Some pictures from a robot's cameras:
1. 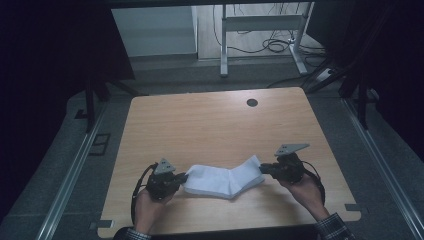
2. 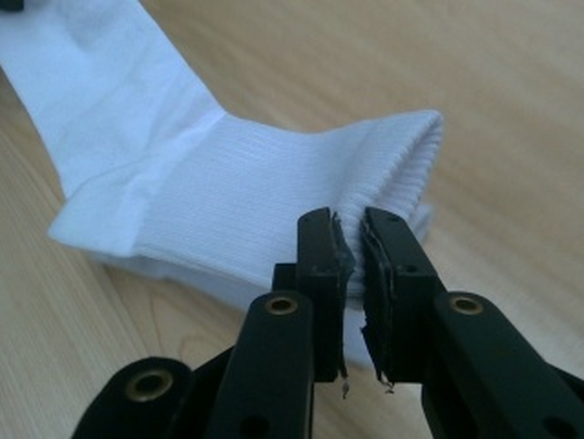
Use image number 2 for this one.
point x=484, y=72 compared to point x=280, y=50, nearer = point x=484, y=72
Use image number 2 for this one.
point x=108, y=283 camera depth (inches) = 8
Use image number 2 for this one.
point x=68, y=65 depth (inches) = 8
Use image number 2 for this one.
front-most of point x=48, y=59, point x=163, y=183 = point x=163, y=183
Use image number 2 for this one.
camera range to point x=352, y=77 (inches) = 9
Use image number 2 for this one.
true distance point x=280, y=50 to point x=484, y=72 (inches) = 5
